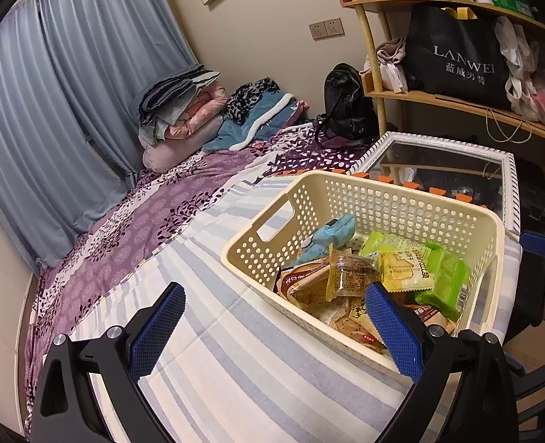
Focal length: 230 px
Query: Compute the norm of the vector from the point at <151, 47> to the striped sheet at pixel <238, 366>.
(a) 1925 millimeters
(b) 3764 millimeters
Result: (a)
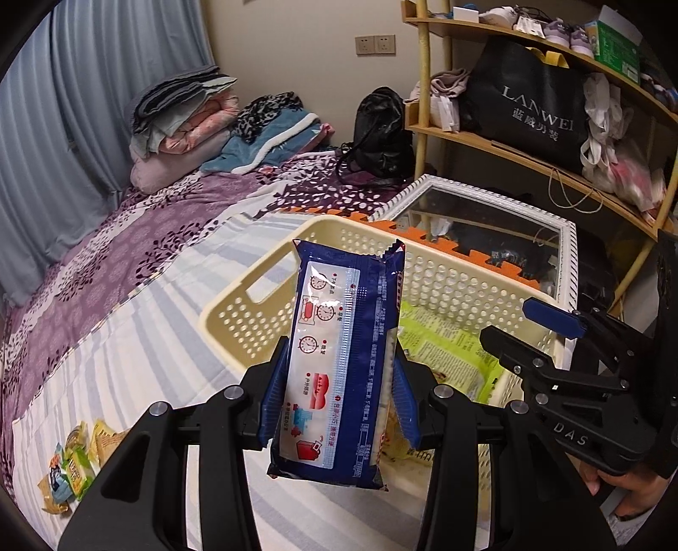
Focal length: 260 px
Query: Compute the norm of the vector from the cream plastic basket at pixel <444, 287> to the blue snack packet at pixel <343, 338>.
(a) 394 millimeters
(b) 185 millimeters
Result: (b)
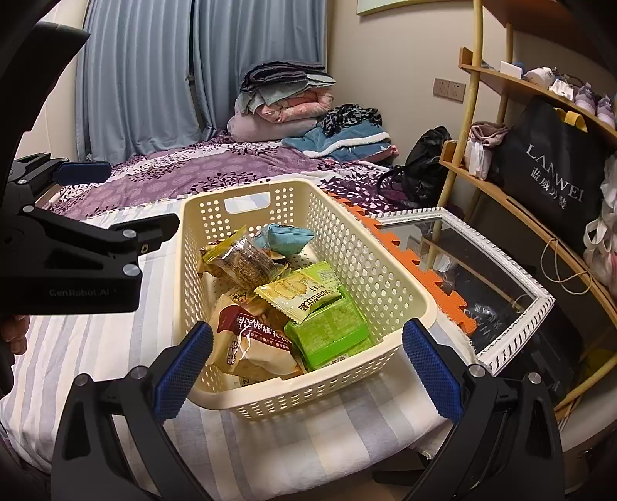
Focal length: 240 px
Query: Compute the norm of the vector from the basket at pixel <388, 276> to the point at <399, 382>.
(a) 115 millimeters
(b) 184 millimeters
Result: (a)
